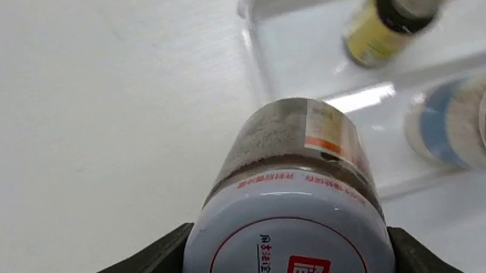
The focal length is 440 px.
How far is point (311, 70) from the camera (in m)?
0.333
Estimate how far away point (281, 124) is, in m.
0.154
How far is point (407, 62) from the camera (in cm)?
33.5
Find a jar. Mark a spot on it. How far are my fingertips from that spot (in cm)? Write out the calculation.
Where the fingertips would meet: pixel (292, 236), depth ≈ 14.9 cm
Jar: pixel (290, 260), depth ≈ 11.3 cm
Forward = object depth - fingertip depth = 11.3 - 14.9 = -3.6 cm
Right of the fingertips ≈ 0.1 cm
Down from the fingertips ≈ 0.2 cm
Distance = sqrt(forward^2 + right^2 + down^2) = sqrt((-3.6)^2 + 0.1^2 + 0.2^2) = 3.6 cm
